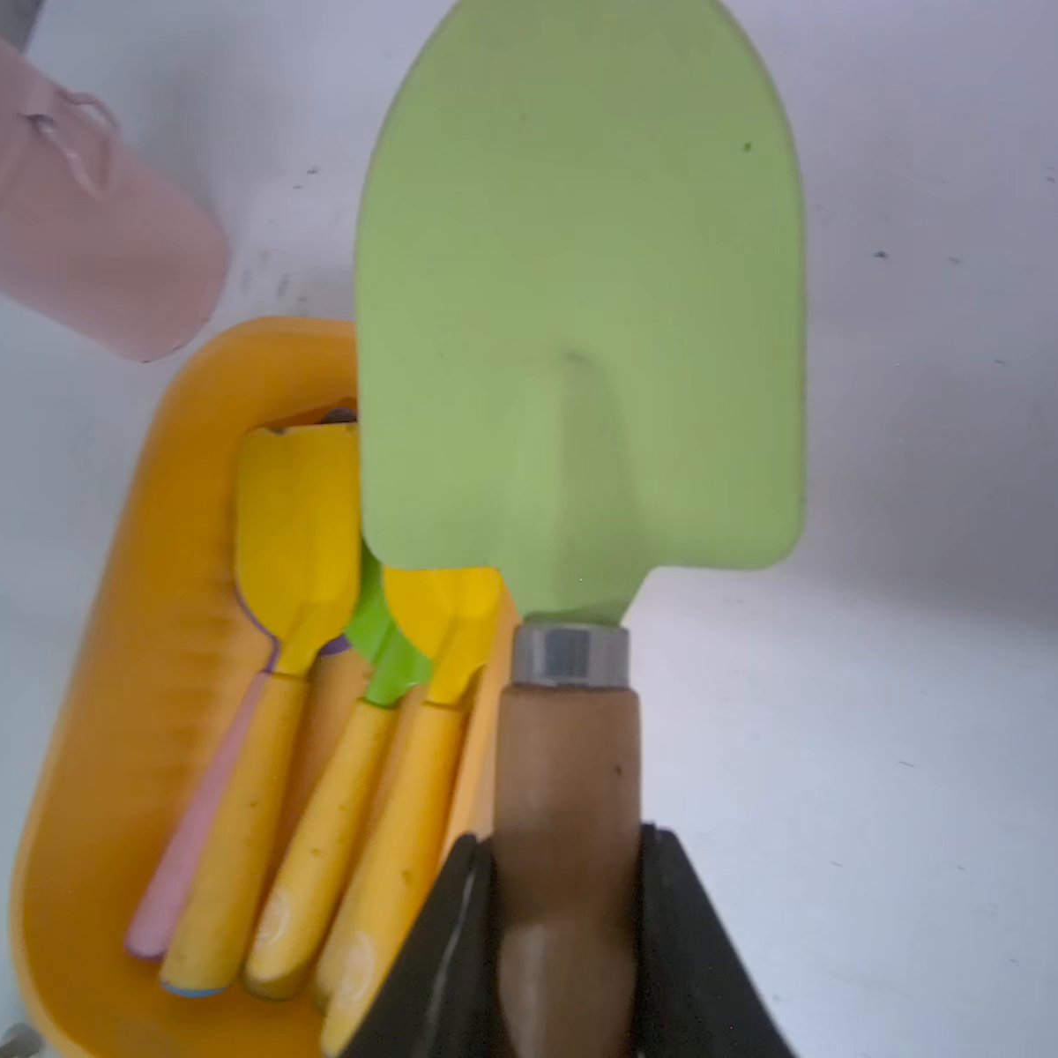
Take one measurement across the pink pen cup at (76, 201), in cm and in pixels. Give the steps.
Actual size ≈ 8.3 cm
Edge pixels: (14, 299), (118, 136)
Size in pixels = √((118 - 14)² + (299 - 136)²) = 193 px
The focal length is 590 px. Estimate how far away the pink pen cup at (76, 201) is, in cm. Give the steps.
Distance from the camera = focal length × actual size / size in pixels = 590 × 8.3 / 193 = 25.4 cm
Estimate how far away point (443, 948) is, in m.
0.070
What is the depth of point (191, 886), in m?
0.220
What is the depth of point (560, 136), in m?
0.090
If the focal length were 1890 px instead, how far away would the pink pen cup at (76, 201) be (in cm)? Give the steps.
Distance from the camera = focal length × actual size / size in pixels = 1890 × 8.3 / 193 = 81.3 cm
